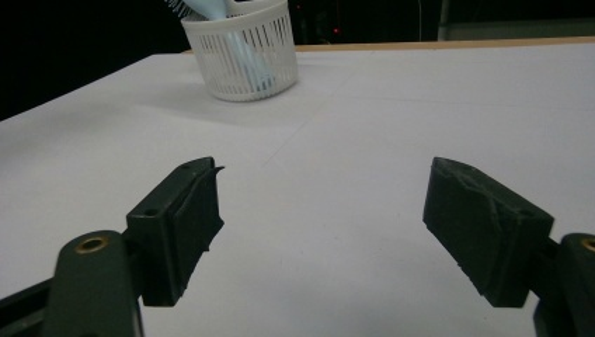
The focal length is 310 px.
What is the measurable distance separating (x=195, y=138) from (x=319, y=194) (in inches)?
6.46

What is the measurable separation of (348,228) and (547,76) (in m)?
0.249

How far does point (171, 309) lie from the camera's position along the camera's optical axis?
160 mm

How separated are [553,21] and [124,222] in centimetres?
173.0

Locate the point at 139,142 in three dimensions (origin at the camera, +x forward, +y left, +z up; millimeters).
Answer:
(329, 170, 28)

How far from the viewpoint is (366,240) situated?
0.173m

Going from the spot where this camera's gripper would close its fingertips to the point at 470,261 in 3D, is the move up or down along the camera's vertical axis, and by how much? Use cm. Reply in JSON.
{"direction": "down", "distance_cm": 1.8}

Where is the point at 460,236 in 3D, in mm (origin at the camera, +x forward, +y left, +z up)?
(84, -45, -19)

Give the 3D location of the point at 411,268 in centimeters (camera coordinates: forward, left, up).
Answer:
(15.5, -5.8, -5.1)

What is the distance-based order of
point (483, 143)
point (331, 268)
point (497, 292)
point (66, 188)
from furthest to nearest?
point (66, 188) > point (483, 143) > point (331, 268) > point (497, 292)

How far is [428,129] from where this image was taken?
0.247 metres

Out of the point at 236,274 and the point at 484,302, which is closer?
the point at 484,302

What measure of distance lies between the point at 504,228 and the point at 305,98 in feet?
0.944

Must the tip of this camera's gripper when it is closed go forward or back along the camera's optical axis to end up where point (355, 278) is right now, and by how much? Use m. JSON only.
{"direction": "forward", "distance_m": 0.044}

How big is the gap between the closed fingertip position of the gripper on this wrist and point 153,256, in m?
0.062

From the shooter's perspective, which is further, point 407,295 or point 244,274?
point 244,274

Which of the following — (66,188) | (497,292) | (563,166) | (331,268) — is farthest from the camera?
(66,188)

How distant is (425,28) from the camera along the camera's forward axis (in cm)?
148.9

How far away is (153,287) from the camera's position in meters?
0.071

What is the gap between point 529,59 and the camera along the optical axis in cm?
31.0

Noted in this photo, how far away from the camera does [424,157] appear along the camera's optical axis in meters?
0.220

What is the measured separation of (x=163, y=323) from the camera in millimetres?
155

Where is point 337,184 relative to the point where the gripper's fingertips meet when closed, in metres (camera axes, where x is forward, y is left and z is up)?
(0.103, -0.020, -0.005)

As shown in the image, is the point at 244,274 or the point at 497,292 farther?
the point at 244,274

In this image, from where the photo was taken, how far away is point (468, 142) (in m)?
0.225

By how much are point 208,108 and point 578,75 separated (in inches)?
14.51

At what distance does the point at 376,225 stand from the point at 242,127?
18.5 centimetres
